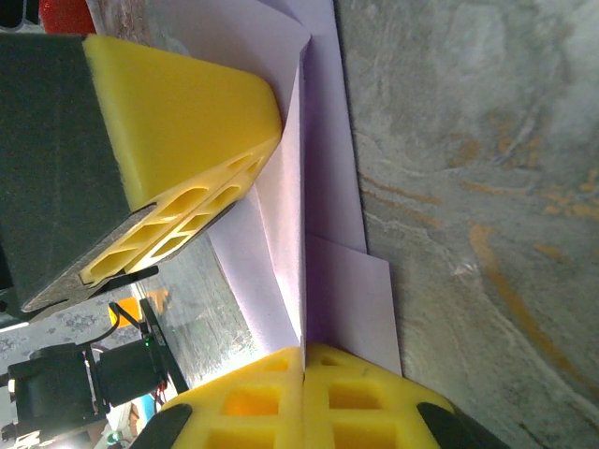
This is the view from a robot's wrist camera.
<question>Work out how far pixel (93,211) is from the camera's viewpoint. Answer in mm. A rough figure will do. Reply in plain English.</question>
<answer>About 71 millimeters.</answer>
<question>depth of pixel (46,375) relative to pixel (411,182), how much more
Answer in mm. A rough figure will do. Reply in plain English.</question>
<answer>Around 294 millimeters deeper.</answer>
<question>Which is farther out, pixel (351,119) or pixel (235,176)? Reply in plain English.</question>
<answer>It's pixel (235,176).</answer>
